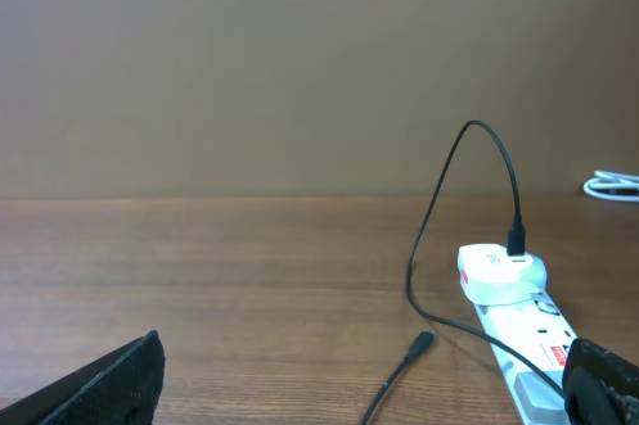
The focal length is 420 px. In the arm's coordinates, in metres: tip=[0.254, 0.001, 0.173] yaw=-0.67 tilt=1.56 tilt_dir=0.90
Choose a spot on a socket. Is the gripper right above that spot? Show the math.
Socket: pixel (530, 353)
Going straight down, the gripper lands: below the image
Gap right in the image ~ 0.118 m
Gap up in the image ~ 0.157 m
Image right, in the arm's axes = (cos(yaw), sin(yaw)) = (cos(-0.67), sin(-0.67)) = (0.784, -0.621)
Image up, in the arm's axes = (-sin(yaw), cos(yaw)) = (0.621, 0.784)
Move = gap right * image right + gap up * image up = 0.118 * (0.784, -0.621) + 0.157 * (0.621, 0.784) = (0.190, 0.050) m
Target = tip + move = (0.254, 0.001) + (0.190, 0.050) = (0.444, 0.051) m
Length of the move = sqrt(0.190**2 + 0.050**2) = 0.196 m
Lined up (within 0.02 m)? 0.196 >= 0.02, so no
